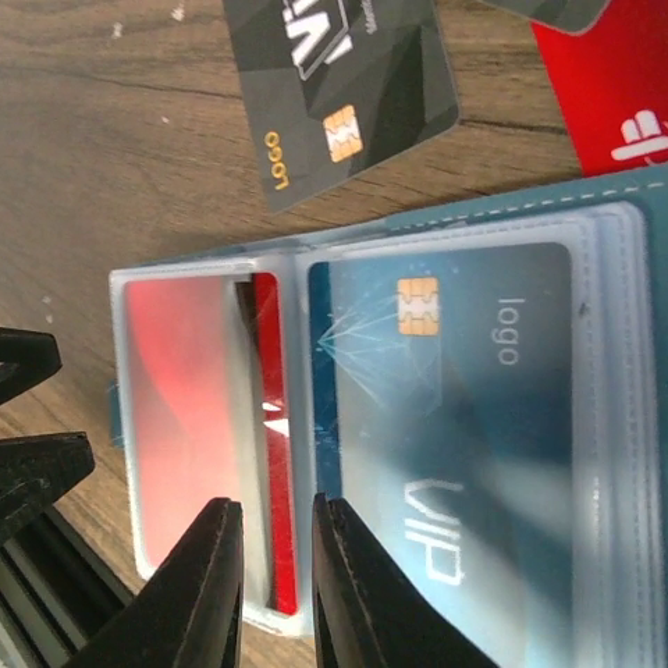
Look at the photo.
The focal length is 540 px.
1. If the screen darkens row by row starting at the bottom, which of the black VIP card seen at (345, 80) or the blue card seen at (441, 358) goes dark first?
The blue card.
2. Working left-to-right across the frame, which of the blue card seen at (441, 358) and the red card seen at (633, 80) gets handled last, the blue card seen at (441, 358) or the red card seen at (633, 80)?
The red card.
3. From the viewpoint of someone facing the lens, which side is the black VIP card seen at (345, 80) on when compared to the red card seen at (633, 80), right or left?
Right.
